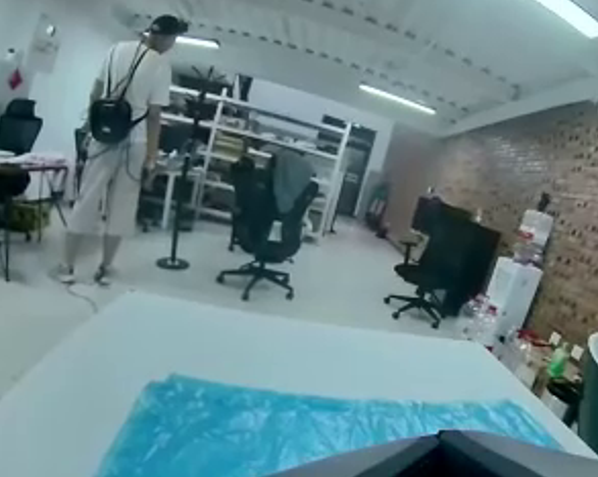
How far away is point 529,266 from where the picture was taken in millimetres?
1832

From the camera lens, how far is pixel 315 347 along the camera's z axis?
546 mm

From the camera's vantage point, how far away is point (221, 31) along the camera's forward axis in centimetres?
448.6

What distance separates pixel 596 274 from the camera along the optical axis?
4.428 ft

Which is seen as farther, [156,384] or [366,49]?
[366,49]

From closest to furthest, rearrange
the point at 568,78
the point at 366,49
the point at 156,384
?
the point at 156,384 < the point at 568,78 < the point at 366,49

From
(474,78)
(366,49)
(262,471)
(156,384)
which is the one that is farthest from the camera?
(366,49)

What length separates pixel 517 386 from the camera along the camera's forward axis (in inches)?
17.59

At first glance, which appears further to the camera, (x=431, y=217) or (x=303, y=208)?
(x=431, y=217)

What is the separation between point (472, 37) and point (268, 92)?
3.770m

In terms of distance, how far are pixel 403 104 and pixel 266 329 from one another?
5.010m

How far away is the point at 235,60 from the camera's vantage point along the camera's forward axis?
4.785 metres

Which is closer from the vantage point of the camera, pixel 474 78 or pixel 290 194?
pixel 290 194

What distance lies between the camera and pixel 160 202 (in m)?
4.228

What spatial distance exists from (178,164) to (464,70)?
3.687 m

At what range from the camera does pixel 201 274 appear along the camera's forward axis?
9.252 feet

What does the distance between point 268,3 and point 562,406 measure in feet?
14.084

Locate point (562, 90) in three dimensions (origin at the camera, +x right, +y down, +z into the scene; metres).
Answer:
(2.293, -1.524, 2.041)

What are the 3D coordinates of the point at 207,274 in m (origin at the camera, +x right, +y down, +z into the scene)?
(-0.810, 0.300, 2.847)

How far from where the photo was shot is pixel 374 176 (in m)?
5.342

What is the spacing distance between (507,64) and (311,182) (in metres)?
2.420

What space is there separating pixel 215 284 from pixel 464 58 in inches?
133.47

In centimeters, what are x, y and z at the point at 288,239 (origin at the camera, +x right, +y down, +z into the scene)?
(-8.0, 0.8, 248.1)
